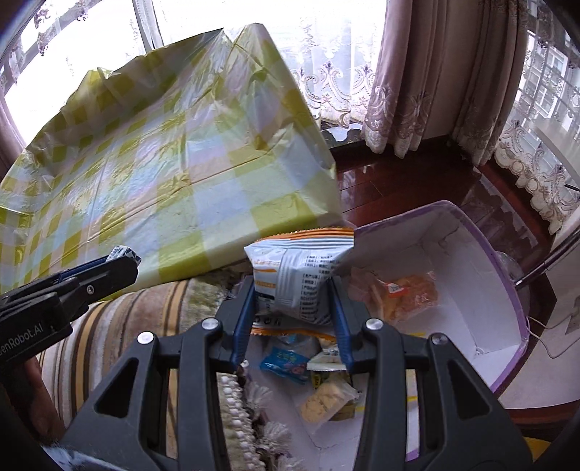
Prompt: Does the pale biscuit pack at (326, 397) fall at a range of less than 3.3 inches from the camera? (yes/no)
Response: No

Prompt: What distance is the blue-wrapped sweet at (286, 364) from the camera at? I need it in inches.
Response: About 8.5 inches

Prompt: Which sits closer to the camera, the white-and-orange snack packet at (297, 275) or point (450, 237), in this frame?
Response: The white-and-orange snack packet at (297, 275)

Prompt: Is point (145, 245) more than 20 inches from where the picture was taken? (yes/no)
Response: No

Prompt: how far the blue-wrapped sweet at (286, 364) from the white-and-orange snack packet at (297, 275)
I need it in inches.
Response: About 7.0 inches

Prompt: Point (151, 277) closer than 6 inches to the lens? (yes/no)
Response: No

